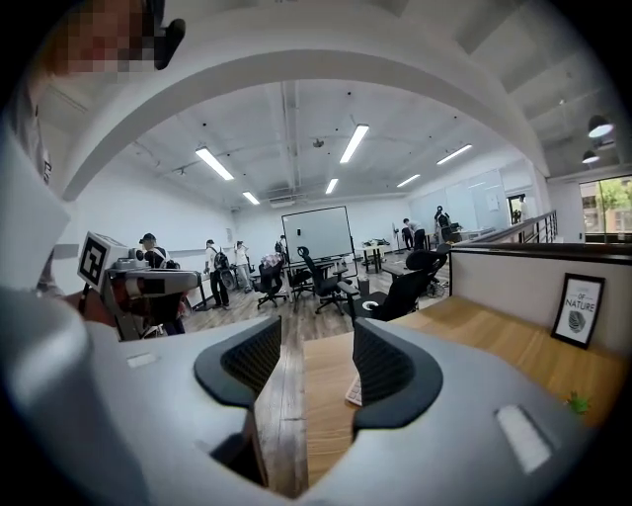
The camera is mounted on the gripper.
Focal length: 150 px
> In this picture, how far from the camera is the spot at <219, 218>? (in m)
4.878 metres
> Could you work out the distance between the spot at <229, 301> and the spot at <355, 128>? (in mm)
4735 millimetres
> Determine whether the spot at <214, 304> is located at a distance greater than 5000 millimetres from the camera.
No
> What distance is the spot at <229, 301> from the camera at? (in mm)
3507 millimetres
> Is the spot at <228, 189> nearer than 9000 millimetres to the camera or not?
Yes
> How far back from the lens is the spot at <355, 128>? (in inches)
79.8 inches
